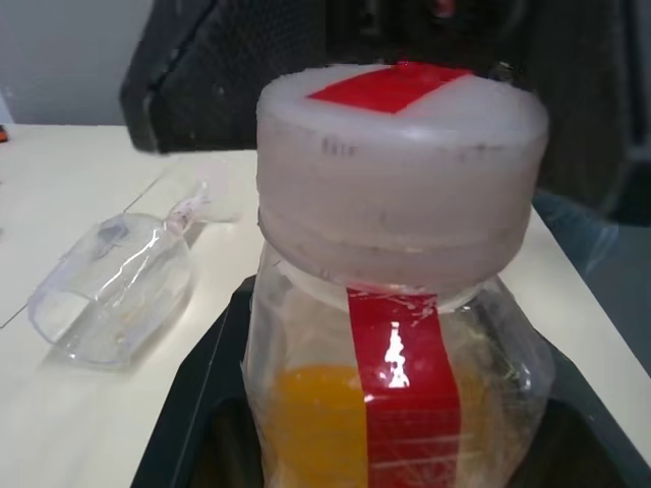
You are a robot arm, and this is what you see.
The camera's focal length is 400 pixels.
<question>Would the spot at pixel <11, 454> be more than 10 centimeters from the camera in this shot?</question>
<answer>yes</answer>
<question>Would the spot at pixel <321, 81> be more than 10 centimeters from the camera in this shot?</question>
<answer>no</answer>
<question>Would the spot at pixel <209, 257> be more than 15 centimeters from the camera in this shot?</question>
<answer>yes</answer>
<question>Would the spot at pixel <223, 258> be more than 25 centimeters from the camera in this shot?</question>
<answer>yes</answer>
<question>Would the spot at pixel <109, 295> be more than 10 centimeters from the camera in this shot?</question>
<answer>yes</answer>
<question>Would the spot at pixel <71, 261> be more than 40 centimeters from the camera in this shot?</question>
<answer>no</answer>
